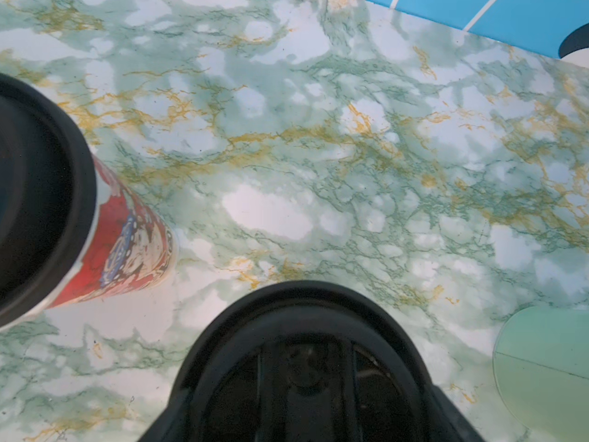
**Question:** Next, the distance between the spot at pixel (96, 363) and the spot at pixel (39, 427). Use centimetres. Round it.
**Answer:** Approximately 6 cm.

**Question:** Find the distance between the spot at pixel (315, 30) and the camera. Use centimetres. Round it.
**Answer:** Approximately 33 cm.

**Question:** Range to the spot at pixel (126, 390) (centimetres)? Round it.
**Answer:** Approximately 24 cm.

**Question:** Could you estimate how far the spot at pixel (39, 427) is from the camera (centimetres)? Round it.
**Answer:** Approximately 23 cm.

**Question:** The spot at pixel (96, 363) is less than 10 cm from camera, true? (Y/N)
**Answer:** N.

